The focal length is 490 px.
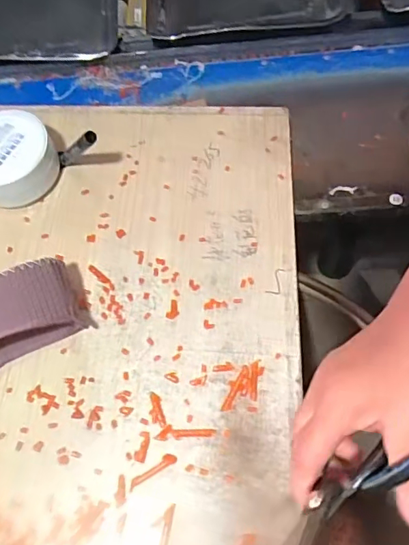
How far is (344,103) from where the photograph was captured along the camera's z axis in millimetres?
636

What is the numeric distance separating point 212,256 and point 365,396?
275mm

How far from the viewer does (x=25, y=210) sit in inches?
21.78

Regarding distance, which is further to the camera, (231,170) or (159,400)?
(231,170)

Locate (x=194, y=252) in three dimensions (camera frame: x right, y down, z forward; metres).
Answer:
(-0.011, -0.022, 0.527)

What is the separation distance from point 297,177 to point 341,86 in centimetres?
16.3

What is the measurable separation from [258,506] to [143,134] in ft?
1.395

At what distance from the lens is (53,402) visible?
46.6 cm

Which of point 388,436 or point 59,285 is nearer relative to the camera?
point 388,436

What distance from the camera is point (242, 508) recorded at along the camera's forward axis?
43.3cm

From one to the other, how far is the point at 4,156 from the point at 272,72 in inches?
14.71

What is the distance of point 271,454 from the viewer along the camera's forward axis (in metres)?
0.450

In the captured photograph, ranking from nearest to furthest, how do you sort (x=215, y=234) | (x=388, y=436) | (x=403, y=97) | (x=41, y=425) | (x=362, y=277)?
(x=388, y=436), (x=41, y=425), (x=215, y=234), (x=403, y=97), (x=362, y=277)

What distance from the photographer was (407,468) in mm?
262

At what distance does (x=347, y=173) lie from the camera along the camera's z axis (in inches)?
23.32

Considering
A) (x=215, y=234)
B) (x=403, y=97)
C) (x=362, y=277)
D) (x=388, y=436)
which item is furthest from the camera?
(x=362, y=277)

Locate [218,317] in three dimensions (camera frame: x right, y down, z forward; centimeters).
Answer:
(1.3, 4.6, 49.9)

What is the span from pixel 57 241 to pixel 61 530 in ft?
0.927

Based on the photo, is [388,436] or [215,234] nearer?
[388,436]

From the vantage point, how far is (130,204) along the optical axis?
55.2 centimetres

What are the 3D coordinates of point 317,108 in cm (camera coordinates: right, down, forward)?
(14.5, -21.3, 62.9)

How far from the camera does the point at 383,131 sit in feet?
2.018

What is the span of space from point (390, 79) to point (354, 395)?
0.522 metres
